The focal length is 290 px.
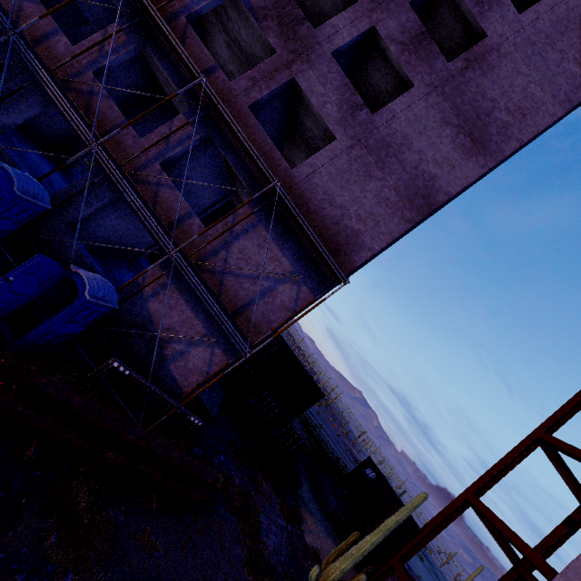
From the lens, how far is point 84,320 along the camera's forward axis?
26.1 feet

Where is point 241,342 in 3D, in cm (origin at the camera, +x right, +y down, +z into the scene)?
(-156, 167, 932)

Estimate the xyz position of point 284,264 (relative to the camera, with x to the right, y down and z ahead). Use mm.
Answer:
(-226, -992, 11141)

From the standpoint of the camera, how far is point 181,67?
10867mm

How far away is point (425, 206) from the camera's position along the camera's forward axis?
11766 mm

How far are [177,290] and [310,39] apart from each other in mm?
11069

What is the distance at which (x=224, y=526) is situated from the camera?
32.4 feet

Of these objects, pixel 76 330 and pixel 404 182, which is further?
pixel 404 182

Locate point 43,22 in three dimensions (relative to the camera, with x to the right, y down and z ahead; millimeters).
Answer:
(-8855, -9602, 10398)

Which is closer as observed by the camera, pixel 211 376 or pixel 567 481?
pixel 211 376

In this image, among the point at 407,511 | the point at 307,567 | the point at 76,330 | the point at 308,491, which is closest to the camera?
the point at 76,330

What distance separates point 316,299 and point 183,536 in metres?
8.20

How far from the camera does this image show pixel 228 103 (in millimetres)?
11023

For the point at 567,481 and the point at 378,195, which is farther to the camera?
the point at 567,481

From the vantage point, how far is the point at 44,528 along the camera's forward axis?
5.36 meters

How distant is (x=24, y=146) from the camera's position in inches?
582

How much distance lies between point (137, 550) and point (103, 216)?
37.7 feet

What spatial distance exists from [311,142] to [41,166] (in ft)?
45.8

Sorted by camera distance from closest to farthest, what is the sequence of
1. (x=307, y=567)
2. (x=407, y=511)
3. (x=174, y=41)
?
(x=174, y=41), (x=407, y=511), (x=307, y=567)

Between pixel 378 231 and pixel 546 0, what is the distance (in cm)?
1268

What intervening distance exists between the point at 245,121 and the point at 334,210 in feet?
15.7

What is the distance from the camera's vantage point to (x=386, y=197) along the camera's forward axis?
11602 mm

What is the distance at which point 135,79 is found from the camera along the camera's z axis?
17047 mm
